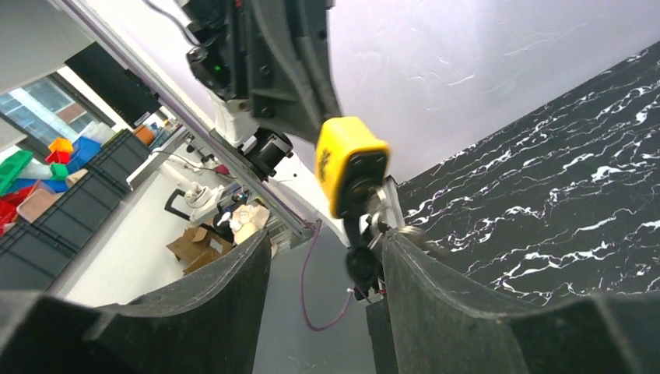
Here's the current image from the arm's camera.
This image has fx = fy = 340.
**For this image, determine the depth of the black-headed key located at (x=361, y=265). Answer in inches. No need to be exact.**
8 inches

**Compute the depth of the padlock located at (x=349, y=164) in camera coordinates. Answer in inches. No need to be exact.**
7 inches

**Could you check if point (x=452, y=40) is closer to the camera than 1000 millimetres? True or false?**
true

